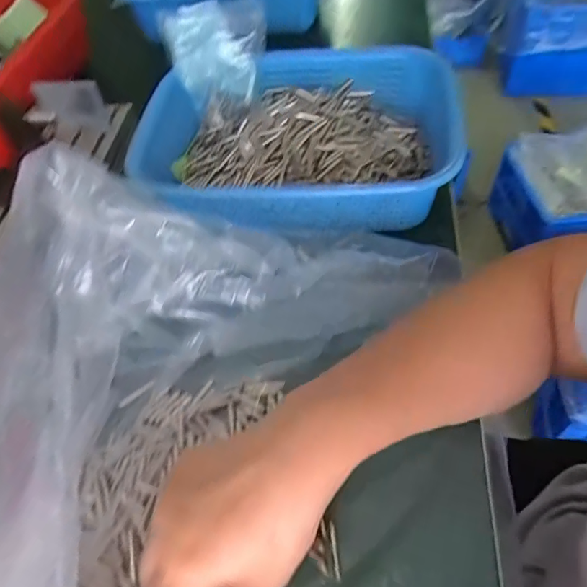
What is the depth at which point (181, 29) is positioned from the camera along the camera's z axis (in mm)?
461

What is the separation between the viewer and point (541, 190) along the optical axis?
3.868 feet

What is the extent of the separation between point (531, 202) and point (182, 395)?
113.6cm

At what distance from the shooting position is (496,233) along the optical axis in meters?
1.43

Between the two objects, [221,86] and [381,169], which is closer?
[381,169]

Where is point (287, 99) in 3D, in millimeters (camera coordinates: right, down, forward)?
(-6, -192, 479)

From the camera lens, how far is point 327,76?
1.676 feet

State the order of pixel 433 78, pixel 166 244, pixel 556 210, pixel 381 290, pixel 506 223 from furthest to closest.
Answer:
pixel 506 223, pixel 556 210, pixel 433 78, pixel 381 290, pixel 166 244

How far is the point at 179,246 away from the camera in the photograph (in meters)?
0.30

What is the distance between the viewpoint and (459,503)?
14.11 inches

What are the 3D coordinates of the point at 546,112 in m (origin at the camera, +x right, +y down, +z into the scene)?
(0.947, -0.675, 1.809)

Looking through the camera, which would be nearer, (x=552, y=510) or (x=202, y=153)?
(x=552, y=510)

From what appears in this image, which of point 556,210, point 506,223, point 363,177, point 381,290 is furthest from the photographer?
point 506,223

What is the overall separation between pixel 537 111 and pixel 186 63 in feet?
5.57

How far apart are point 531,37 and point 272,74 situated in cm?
135.5

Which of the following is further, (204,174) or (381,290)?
(204,174)

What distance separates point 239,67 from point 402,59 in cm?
16.2

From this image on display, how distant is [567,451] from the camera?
0.52m

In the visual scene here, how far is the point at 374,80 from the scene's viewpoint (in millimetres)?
492

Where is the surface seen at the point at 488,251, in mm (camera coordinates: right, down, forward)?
(590, -128, 1465)

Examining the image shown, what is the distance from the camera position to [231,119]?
524mm

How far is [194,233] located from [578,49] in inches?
68.27

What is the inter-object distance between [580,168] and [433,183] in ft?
3.37
